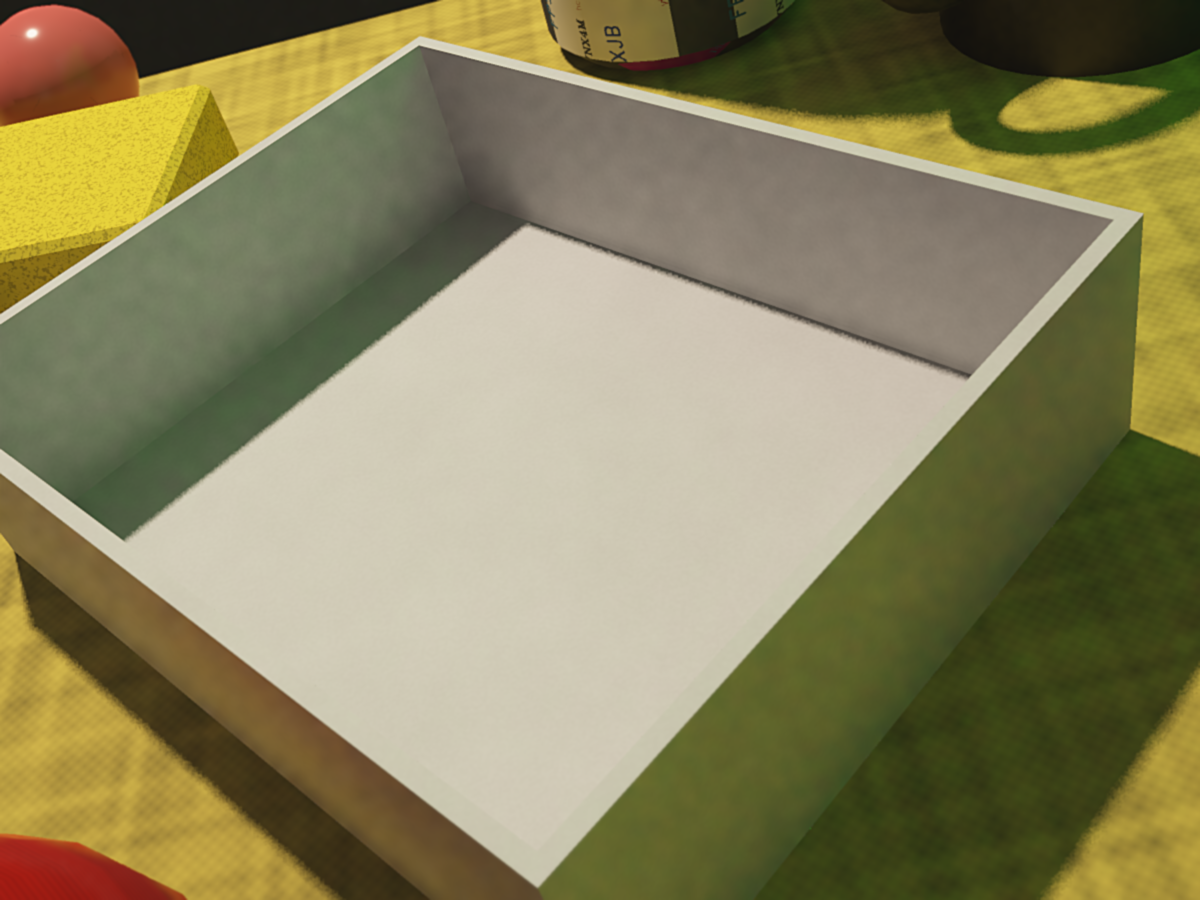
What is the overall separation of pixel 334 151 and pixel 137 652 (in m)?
0.117

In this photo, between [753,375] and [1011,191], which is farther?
[753,375]

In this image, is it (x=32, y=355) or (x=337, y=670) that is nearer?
(x=337, y=670)

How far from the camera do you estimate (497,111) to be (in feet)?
0.976

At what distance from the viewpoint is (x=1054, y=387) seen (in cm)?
20.1

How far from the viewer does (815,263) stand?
0.257m

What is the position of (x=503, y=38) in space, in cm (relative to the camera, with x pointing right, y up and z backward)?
(-2.8, 12.1, -39.8)

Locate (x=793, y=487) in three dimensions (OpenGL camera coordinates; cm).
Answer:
(3.4, -0.7, -23.6)

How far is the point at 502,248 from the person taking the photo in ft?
1.022

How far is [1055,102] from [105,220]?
21.9 cm

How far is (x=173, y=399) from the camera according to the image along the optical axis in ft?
0.942

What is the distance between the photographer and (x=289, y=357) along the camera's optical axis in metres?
0.298

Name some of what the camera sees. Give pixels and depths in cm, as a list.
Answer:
- ball [61,64]: 37.1 cm

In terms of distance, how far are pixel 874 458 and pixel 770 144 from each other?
0.060m

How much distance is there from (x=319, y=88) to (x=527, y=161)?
127 mm

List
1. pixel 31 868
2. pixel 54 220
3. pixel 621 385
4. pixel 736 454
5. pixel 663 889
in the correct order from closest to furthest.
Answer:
1. pixel 31 868
2. pixel 663 889
3. pixel 736 454
4. pixel 621 385
5. pixel 54 220

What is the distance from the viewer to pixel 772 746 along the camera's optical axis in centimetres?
17.3

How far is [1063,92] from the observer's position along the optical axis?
1.026 feet
